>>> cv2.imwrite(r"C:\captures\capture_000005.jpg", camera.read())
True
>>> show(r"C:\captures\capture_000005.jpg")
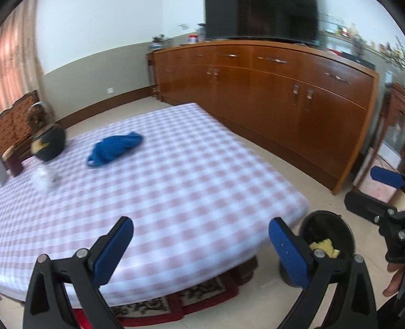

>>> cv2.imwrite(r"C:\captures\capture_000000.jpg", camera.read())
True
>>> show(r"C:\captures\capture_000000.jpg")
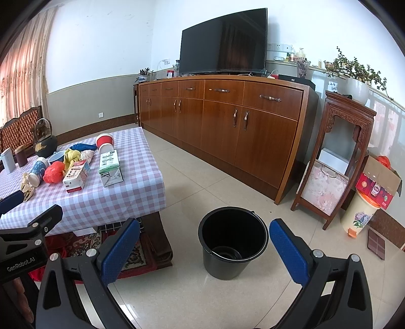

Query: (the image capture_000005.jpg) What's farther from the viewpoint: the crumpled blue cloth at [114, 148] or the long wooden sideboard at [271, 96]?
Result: the long wooden sideboard
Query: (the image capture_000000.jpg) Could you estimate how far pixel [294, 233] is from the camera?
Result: 74.6 cm
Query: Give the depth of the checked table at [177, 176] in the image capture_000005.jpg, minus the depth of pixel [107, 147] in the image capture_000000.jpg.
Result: -14.0 cm
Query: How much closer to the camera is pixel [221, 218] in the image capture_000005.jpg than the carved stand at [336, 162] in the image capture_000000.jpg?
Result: 51.8 cm
